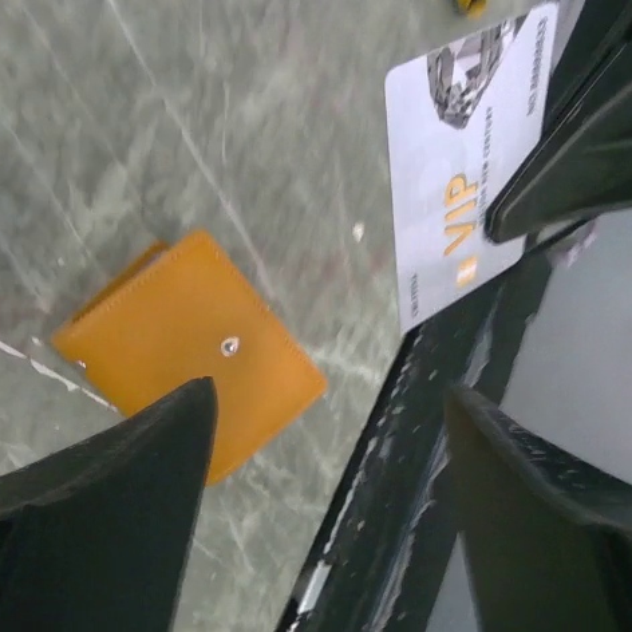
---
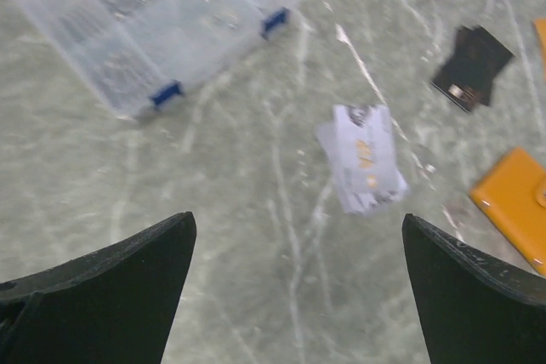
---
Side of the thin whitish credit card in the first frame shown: right.
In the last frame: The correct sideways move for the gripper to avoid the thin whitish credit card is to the left.
